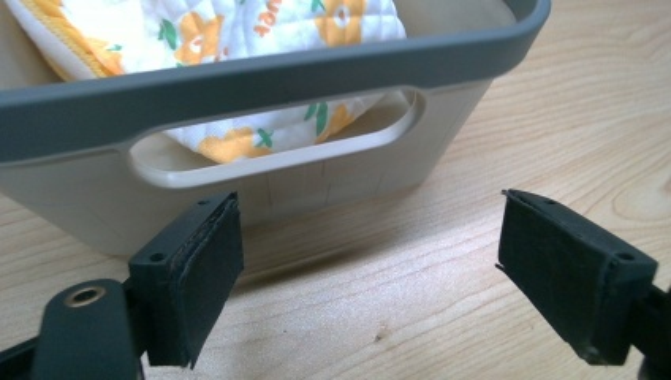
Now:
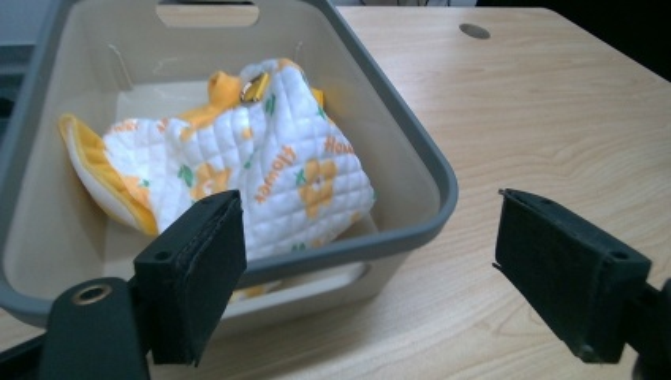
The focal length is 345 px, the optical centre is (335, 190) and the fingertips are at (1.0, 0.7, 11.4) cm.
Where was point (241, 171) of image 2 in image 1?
[236, 11]
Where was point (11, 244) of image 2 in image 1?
out of view
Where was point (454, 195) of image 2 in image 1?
[545, 7]
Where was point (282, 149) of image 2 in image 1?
out of view
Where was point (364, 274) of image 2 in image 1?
[413, 125]
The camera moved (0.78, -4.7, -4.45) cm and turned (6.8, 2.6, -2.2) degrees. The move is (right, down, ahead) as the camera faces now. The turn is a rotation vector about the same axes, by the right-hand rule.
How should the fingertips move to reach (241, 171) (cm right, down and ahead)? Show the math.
Same point in image 1: (236, 11)
Lens distortion: small
Corrected for the turn = (236, 11) rotated by (-6.8, -2.6, 2.2) degrees = (230, 54)
Parallax in y = 54 − 171 = -117 px
Pixels from centre = 54 − 190 = -136 px
Depth = (focal length × move down − pixels from centre × move ahead) ÷ parallax = (345 × (-4.7) − (-136) × (-4.45)) ÷ (-117) = (-1621.5 − 605.2) ÷ (-117) = -2226.7 ÷ (-117) = 19.0 cm
Right of the camera = (x − centre x) × depth ÷ focal length = (241 − 335) × 19.0 ÷ 345 = -5.2 cm
Down from the camera = (y − centre y) × depth ÷ focal length = (171 − 190) × 19.0 ÷ 345 = -1.0 cm
From the fingertips = (right, down, depth) − fingertips = (-5.2, -1.0, 19.0) − (1.0, 0.7, 11.4) = (-6.2, -1.7, 7.6) cm
Between the fingers? no
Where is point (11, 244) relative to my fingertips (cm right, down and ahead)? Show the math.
Same point in image 1: out of view, so can't triangulate
Depth ≈ 12.5 cm
Right of the camera ≈ -11.9 cm
Down from the camera ≈ 2.0 cm
From the fingertips = (right, down, depth) − fingertips = (-11.9, 2.0, 12.5) − (1.0, 0.7, 11.4) = (-12.9, 1.3, 1.1) cm
Between the fingers? no
